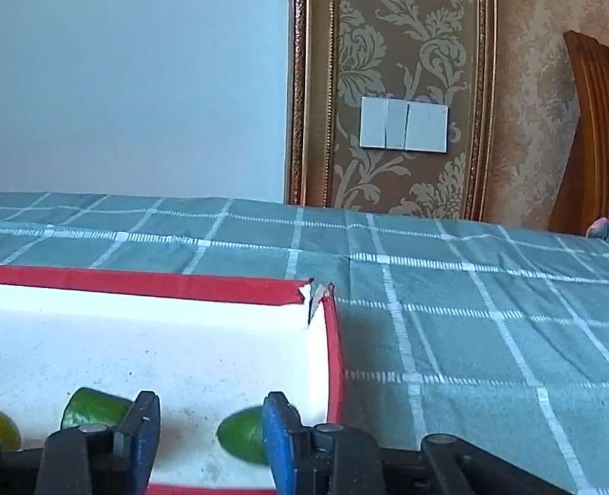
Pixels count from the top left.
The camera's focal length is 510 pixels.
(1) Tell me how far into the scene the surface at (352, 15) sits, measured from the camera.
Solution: Looks like 79.4 cm.
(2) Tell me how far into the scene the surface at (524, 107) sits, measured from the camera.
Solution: Looks like 98.1 cm.
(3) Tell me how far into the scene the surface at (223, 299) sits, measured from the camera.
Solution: Looks like 34.3 cm.
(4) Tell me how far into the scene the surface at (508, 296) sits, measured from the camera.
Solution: Looks like 43.4 cm.
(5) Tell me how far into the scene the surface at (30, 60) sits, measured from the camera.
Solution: Looks like 75.6 cm.
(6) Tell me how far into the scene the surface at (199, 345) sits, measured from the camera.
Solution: Looks like 31.4 cm.
